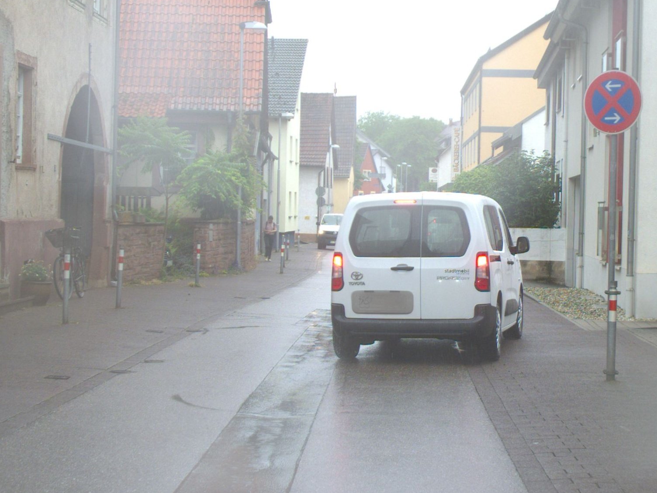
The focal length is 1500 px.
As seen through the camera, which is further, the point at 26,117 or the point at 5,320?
the point at 26,117

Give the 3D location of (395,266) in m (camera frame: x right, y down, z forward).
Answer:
(0.69, 0.20, 15.41)

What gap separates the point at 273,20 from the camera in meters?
41.7

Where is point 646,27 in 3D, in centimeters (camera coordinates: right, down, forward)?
(529, -362, 2480)

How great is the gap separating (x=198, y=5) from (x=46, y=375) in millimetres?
29495

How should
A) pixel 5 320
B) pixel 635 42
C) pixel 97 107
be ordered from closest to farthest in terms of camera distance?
pixel 5 320, pixel 635 42, pixel 97 107

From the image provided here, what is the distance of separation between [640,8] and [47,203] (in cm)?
1076

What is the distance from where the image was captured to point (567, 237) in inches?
1543

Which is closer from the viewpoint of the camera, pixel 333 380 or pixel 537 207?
pixel 333 380

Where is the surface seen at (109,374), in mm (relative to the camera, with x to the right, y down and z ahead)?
(-2008, 1166, 13760)

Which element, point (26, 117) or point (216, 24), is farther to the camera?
point (216, 24)

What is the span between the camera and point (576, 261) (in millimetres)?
39168

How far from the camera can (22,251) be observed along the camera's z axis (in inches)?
859

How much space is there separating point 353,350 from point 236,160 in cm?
1763

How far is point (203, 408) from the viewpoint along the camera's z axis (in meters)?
11.8

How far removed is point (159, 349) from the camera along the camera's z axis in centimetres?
1655

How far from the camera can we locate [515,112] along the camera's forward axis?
7359cm

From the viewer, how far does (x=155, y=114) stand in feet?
109

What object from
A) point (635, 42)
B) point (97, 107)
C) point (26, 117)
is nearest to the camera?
point (26, 117)

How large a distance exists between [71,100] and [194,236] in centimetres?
1260

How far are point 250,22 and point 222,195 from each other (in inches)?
254

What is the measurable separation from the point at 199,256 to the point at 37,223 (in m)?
14.6

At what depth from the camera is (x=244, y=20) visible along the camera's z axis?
1642 inches
